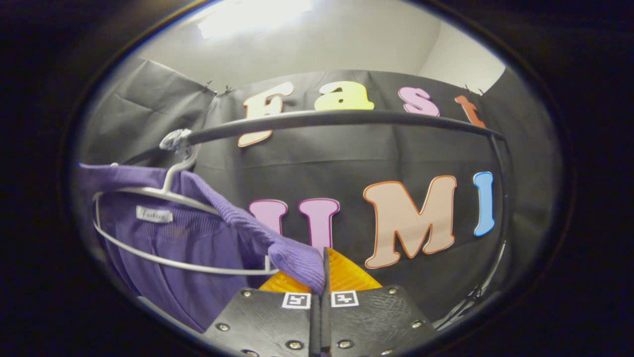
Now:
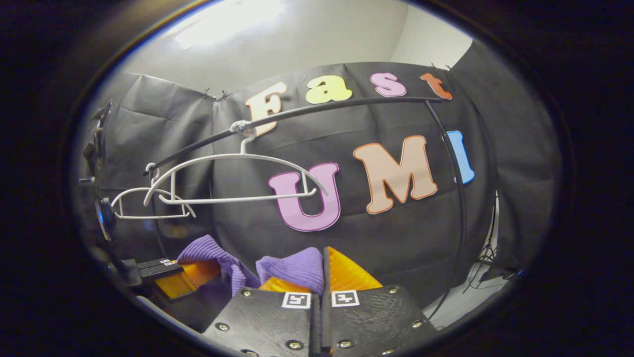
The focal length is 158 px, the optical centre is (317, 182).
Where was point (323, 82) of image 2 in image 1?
[339, 88]
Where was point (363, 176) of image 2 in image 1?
[370, 223]
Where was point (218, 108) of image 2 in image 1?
[216, 105]
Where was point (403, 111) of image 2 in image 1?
[435, 141]
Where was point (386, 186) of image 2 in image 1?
[397, 239]
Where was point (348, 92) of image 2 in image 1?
[370, 105]
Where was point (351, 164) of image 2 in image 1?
[358, 205]
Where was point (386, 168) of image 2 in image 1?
[402, 216]
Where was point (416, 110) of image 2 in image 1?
[451, 141]
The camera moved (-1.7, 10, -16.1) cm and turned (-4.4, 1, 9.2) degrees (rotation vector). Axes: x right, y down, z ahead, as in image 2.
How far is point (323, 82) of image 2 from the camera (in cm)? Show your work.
Same point in image 1: (339, 88)
Lens distortion: too large to triangulate
Depth ≈ 70.5 cm
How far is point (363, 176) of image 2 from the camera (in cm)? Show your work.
Same point in image 1: (370, 223)
Lens distortion: too large to triangulate
Depth ≈ 59.3 cm
